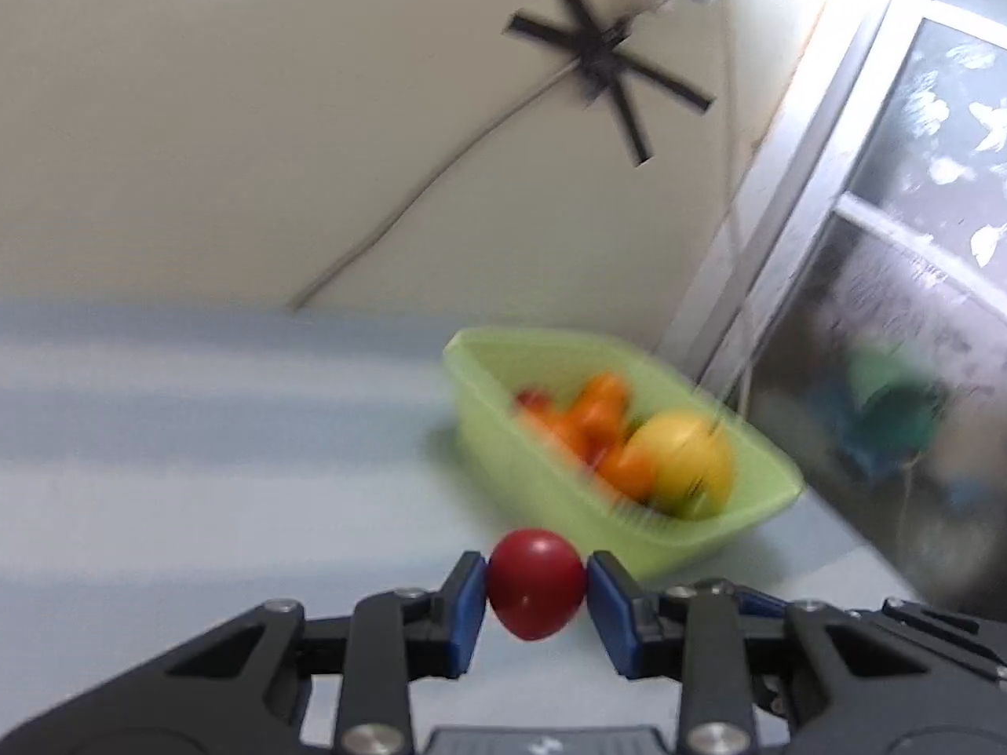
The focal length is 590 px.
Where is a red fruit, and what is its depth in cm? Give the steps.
Pixel: (537, 578)
Endpoints: (495, 613), (573, 548)
Size in pixels = √((573 − 495)² + (613 − 548)²) = 102 px
True size ≈ 2.5 cm
Distance from the camera = focal length × true size / size in pixels = 590 × 2.5 / 102 = 14.5 cm
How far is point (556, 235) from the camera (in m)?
0.49
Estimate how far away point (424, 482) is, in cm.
27.2
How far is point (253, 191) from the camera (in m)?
0.32
